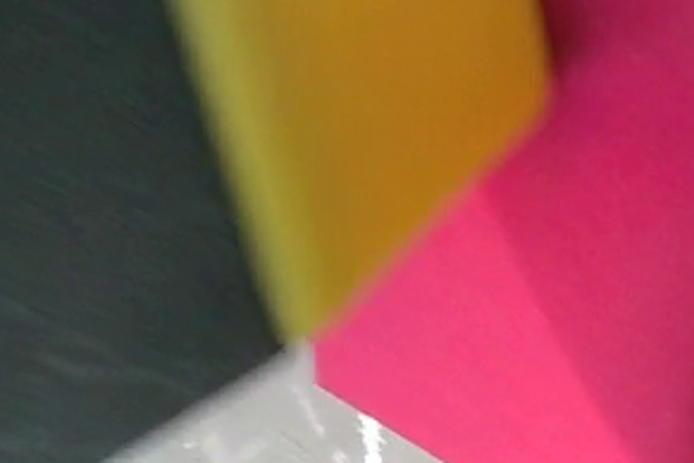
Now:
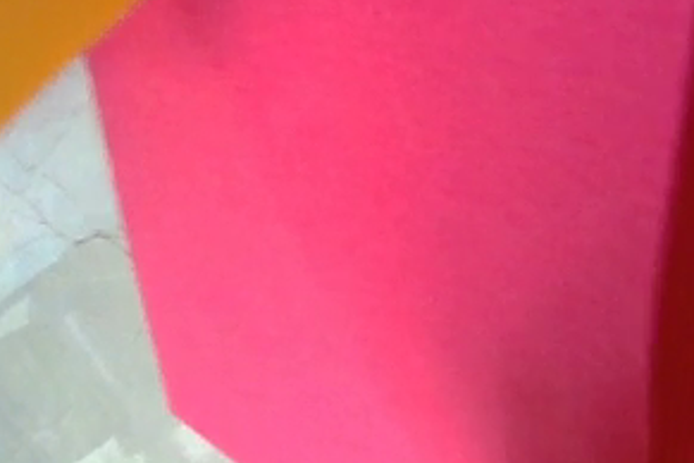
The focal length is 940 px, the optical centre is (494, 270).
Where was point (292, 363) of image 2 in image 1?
[460, 290]
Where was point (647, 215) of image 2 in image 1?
out of view
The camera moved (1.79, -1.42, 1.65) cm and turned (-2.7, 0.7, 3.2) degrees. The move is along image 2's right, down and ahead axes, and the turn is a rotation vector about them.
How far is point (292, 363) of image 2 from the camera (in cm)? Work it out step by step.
In image 1: (460, 290)
Lens distortion: small
Corrected for the turn = (460, 290) rotated by (2.7, -0.7, -3.2) degrees = (448, 248)
Disparity in x = 448 − 292 = 156 px
Pixels from centre = 448 − 494 = -46 px
Depth = (focal length × move right − pixels from centre × move ahead) / disparity = (940 × 1.79 − (-46) × 1.65) / 156 = (1682.6 − (-75.9)) / 156 = 1758.5 / 156 = 11.3 cm
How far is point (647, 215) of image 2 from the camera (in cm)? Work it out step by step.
In image 1: out of view, so can't triangulate
Estimated depth ≈ 6.7 cm
